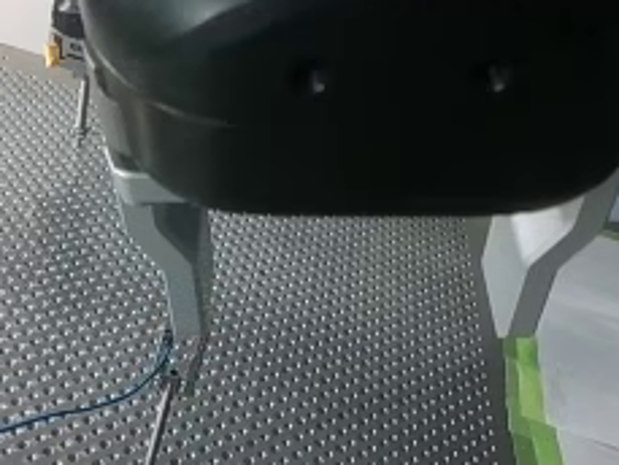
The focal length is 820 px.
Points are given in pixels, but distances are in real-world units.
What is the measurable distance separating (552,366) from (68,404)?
0.533m

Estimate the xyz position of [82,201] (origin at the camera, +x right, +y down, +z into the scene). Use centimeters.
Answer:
(-25.2, -3.4, 91.0)

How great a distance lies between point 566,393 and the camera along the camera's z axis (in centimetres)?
89.0

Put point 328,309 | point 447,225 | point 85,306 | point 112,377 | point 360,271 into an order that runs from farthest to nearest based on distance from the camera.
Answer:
point 447,225 → point 360,271 → point 328,309 → point 85,306 → point 112,377

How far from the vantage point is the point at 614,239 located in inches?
47.62

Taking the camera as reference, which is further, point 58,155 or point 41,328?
point 58,155

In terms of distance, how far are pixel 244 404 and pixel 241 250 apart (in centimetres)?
23.0

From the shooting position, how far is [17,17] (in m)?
1.620

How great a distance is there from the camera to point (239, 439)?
27.76 inches

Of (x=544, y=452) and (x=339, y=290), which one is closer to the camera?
(x=544, y=452)

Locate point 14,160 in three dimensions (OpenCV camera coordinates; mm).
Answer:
(-335, -81, 935)

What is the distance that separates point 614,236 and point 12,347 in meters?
0.872

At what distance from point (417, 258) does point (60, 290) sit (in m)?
0.436

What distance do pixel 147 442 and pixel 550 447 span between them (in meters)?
0.399

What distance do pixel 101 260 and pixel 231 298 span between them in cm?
13.9

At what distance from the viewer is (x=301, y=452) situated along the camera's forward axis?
714 mm

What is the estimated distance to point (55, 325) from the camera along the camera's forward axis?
29.53 inches

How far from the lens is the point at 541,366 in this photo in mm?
917

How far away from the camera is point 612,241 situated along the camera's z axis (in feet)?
3.939

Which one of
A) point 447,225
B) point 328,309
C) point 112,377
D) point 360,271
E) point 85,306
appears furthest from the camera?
point 447,225

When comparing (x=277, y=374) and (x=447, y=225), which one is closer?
(x=277, y=374)

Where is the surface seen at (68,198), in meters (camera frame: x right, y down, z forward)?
(-0.267, -0.037, 0.909)

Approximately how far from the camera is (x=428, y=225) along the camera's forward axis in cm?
108.0
